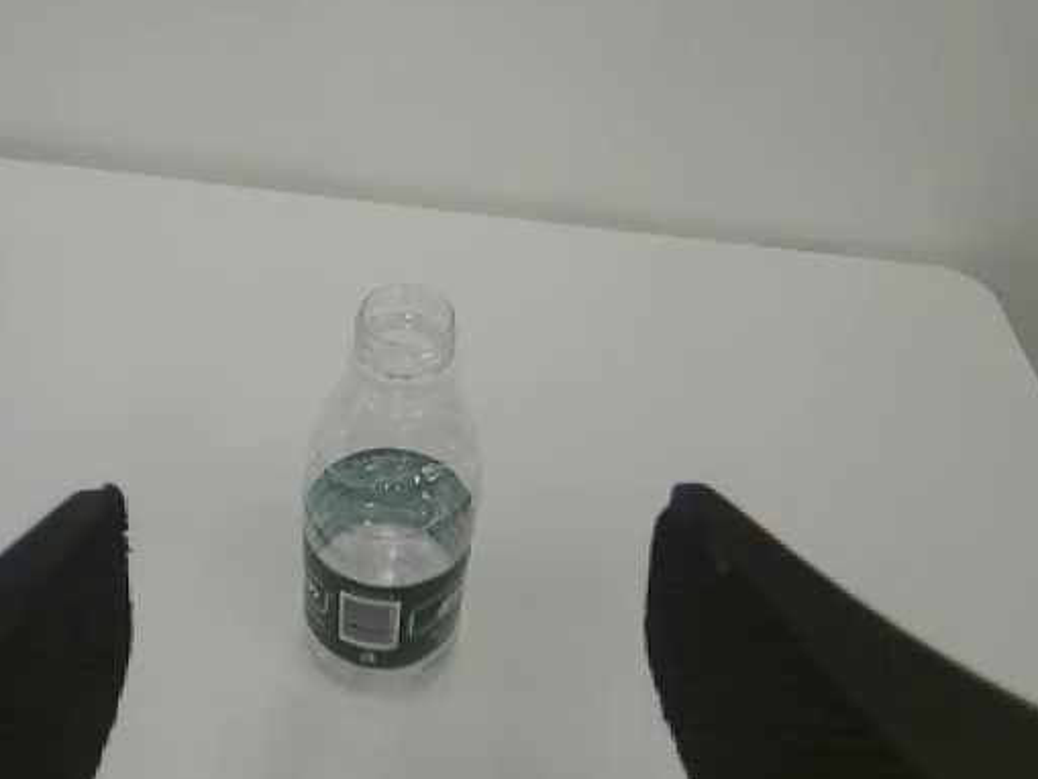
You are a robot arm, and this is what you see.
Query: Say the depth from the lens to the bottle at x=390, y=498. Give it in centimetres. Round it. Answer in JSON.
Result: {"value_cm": 32}
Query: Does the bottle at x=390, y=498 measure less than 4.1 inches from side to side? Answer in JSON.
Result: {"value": true}
